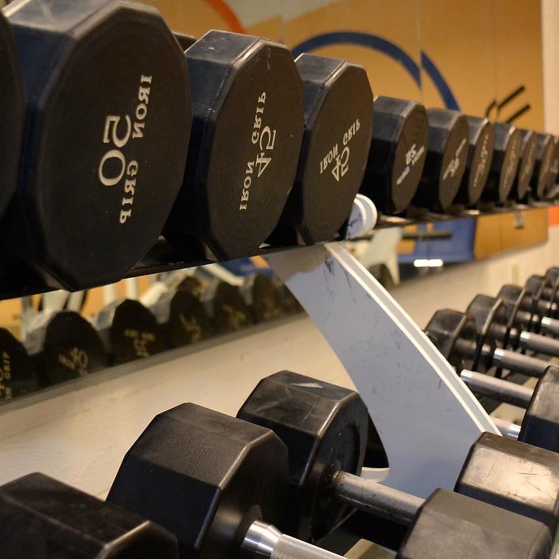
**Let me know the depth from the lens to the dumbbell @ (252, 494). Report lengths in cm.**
71.7

